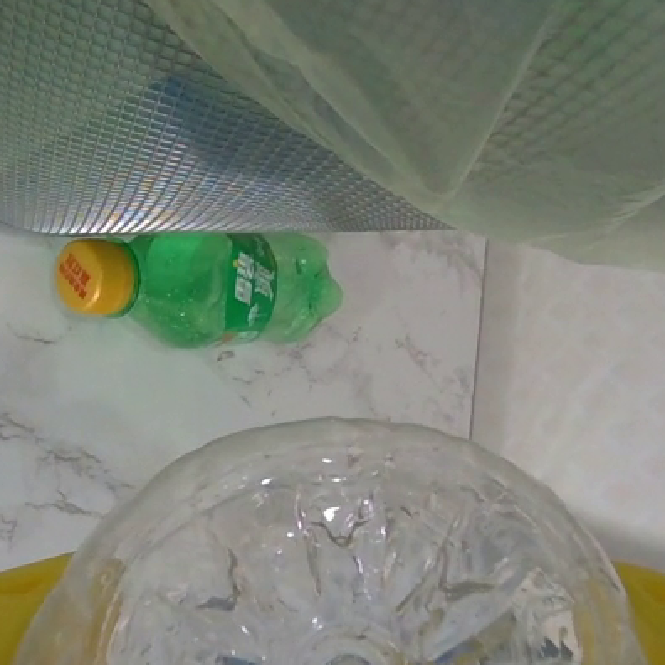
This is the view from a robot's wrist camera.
> To bring the yellow cap at (94,269) into the middle of the view after focusing on the green bottle at (195,287), should I tell the operator to pan right or left?
left
> Moving sideways, through which edge could the green bottle at (195,287) leave the frame after the shorter trip: left or right?
left
> Should a centred tool travel towards or away from the left side of the frame to grab the yellow cap at (94,269)?
towards
